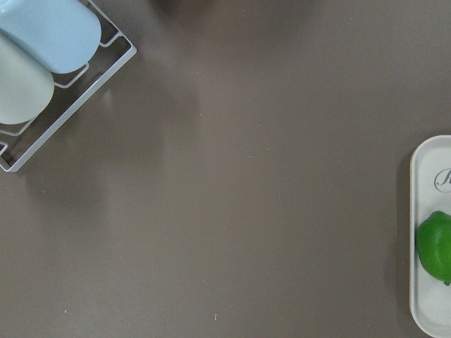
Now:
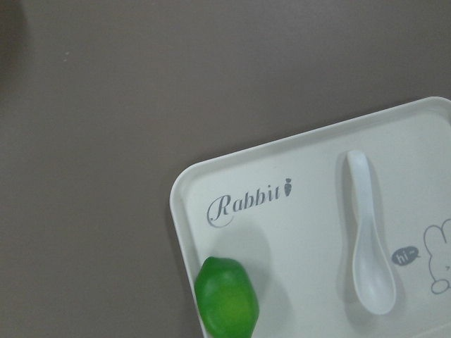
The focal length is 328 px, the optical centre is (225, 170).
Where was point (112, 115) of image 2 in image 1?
[416, 68]
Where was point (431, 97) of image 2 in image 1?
out of view
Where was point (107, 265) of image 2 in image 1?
[378, 187]
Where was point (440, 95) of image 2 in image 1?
out of view
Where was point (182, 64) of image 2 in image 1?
out of view
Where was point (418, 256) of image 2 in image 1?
out of view
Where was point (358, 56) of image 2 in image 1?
out of view
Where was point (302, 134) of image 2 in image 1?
out of view
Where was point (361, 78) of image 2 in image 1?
out of view
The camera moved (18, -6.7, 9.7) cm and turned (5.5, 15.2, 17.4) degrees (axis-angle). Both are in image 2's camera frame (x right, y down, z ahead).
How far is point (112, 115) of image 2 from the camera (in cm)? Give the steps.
Same point in image 1: (416, 68)
Lens distortion: small
Without the rotation = (416, 68) rotated by (-5.5, -15.2, -17.4) degrees = (282, 76)
Shift in x = 282 - 112 = 170 px
Pixels from centre = 282 - 225 = 57 px
Depth = (focal length * move right - pixels from centre * move ahead) / shift = (328 * 18 - 57 * 9.7) / 170 = (5904 - 552.9) / 170 = 5351.1 / 170 = 31.5 cm
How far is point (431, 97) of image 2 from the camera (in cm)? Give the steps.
Same point in image 1: out of view, so can't triangulate
Depth by eye ≈ 33.0 cm
